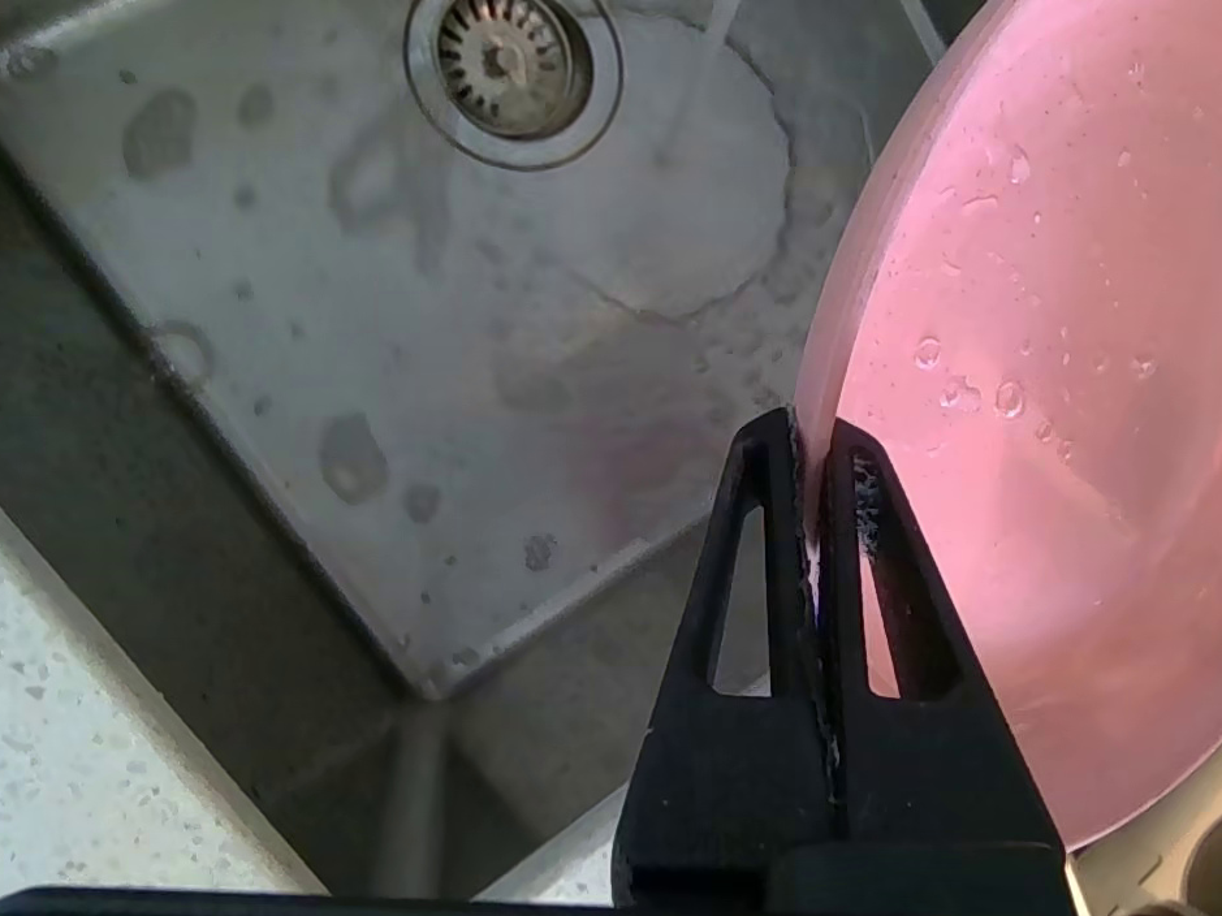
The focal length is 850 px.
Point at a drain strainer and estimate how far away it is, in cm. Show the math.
Position in the image: (512, 50)
Opposite edges: (440, 69), (590, 69)
Size in the image = 590 − 440 = 150 px
Real size ≈ 8.2 cm
Distance = focal length × real size ÷ size in the image = 850 × 8.2 ÷ 150 = 46.5 cm
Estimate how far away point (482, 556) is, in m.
0.469
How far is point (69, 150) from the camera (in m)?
0.409
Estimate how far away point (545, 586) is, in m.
0.479
